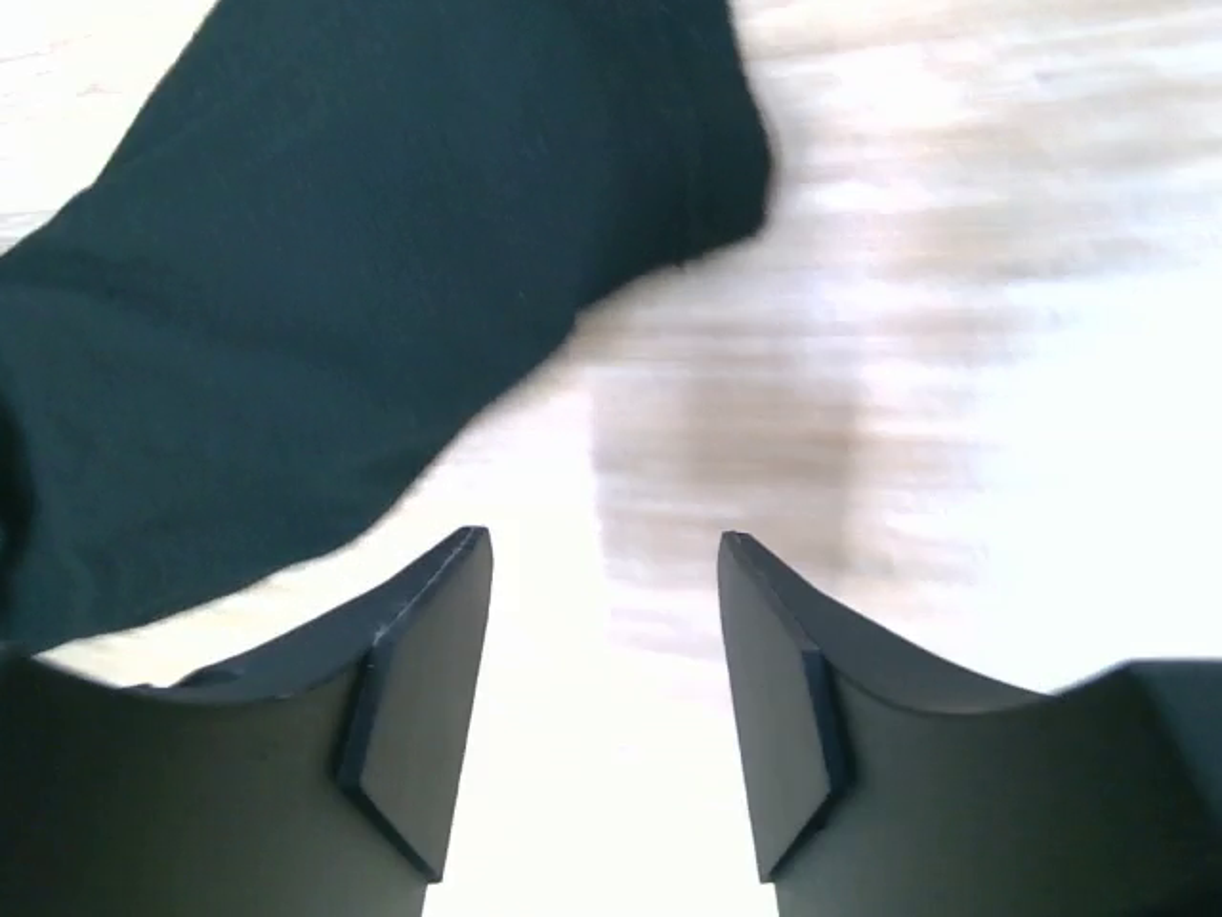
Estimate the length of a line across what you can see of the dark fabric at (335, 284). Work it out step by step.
Physical span ~ 14.3 cm
Opposite edges: (172, 70), (451, 436)
Span in the image = sqrt((451 - 172)**2 + (436 - 70)**2) = 460 px
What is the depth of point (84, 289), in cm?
25.3
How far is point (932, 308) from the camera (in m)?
0.167
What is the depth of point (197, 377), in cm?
24.1
